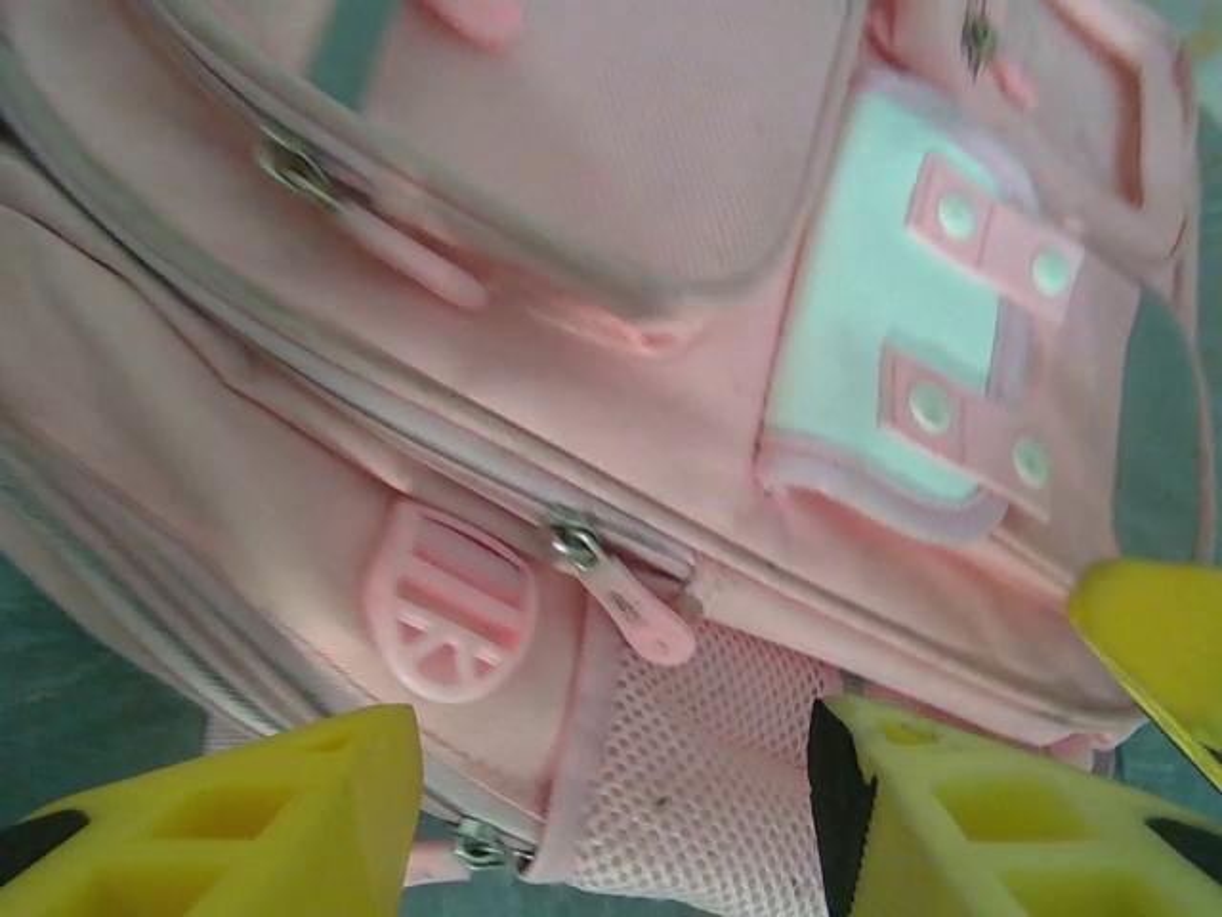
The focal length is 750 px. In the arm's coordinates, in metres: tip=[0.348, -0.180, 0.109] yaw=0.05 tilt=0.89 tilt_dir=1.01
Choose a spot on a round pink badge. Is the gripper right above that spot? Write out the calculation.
Round pink badge: at (453, 600)
Going straight down, the gripper lands at: (455, 710)
Gap right in the image ≈ -0.001 m
Gap up in the image ≈ 0.019 m
Image right, in the arm's axes = (cos(yaw), sin(yaw)) = (cos(0.05), sin(0.05)) = (0.999, 0.050)
Image up, in the arm's axes = (-sin(yaw), cos(yaw)) = (-0.050, 0.999)
Move = gap right · image right + gap up · image up = -0.001 · (0.999, 0.050) + 0.019 · (-0.050, 0.999) = (-0.002, 0.019) m
Target = tip + move = (0.348, -0.180) + (-0.002, 0.019) = (0.346, -0.161) m
Distance to move = √((-0.002)² + 0.019²) = 0.019 m
Lined up (within 0.02 m)? 0.019 < 0.02, so yes
